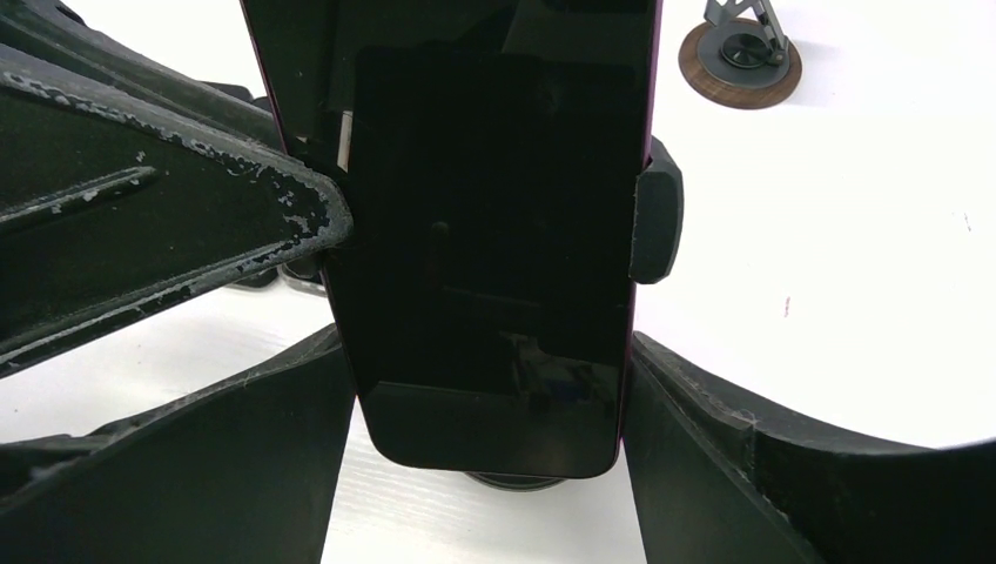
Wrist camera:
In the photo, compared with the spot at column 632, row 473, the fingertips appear higher.
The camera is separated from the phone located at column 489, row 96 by 91mm.
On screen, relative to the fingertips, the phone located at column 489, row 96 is higher.
